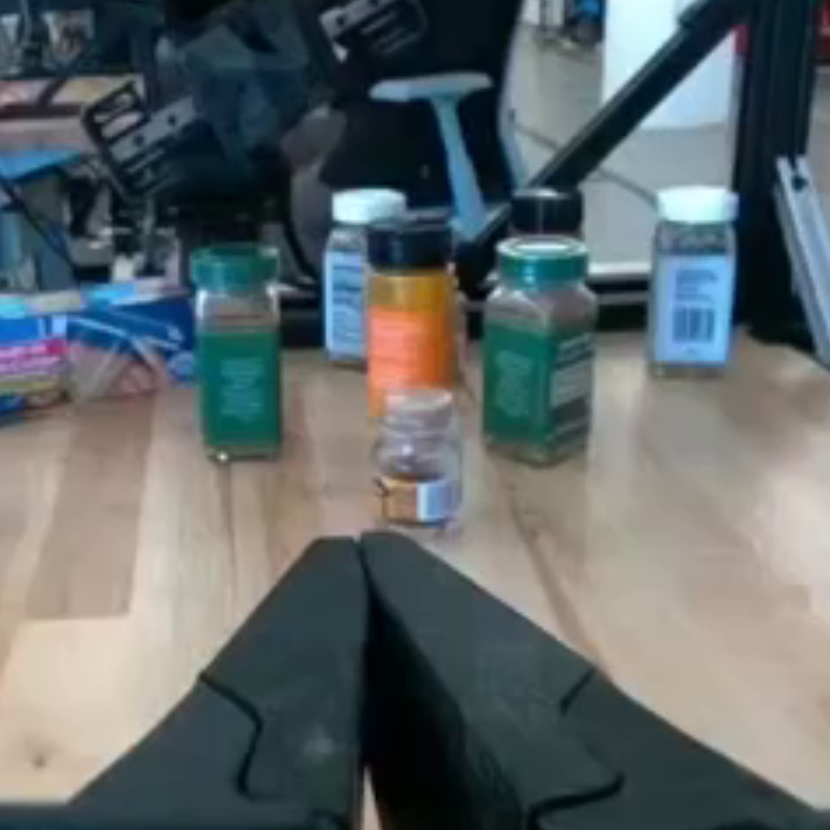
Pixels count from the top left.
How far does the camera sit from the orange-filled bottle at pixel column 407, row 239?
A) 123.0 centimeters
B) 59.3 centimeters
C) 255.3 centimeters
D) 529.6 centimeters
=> B
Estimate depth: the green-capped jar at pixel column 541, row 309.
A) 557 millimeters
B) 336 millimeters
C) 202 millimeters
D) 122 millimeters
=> A
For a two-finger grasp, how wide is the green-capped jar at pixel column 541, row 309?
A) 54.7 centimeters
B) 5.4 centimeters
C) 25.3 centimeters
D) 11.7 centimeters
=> B
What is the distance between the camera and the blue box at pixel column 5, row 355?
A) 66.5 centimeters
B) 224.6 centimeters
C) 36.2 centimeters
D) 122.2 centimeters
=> A
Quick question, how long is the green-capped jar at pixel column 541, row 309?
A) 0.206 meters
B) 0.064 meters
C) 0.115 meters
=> C
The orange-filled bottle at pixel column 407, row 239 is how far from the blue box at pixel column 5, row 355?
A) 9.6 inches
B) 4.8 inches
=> A
